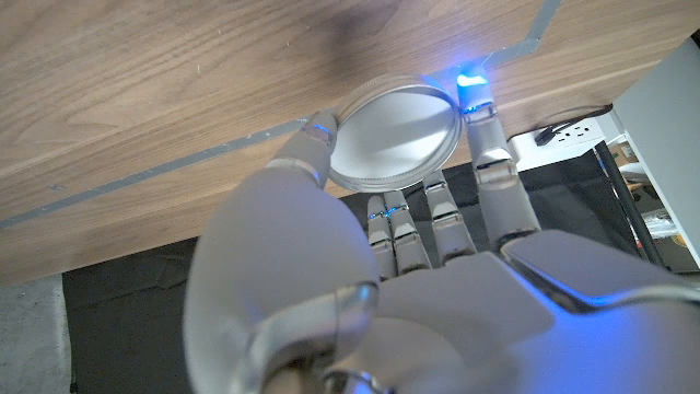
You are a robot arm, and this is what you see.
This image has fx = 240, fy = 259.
Question: Can you tell me which is farther away, point x=147, y=256 or point x=279, y=41? Answer in a sentence.
Answer: That would be point x=147, y=256.

Question: What's the range from the camera to point x=292, y=14? In centimeters, please. Tell me briefly.
Answer: About 19.5 cm.

Question: From where this photo was taken, how far away is point x=183, y=297? In centimeters, please. Answer in a sentence.
Answer: That's 68.9 cm.

Question: Point x=571, y=36 — depth? In centimeters, please. Tell me briefly.
Answer: About 27.2 cm from the camera.

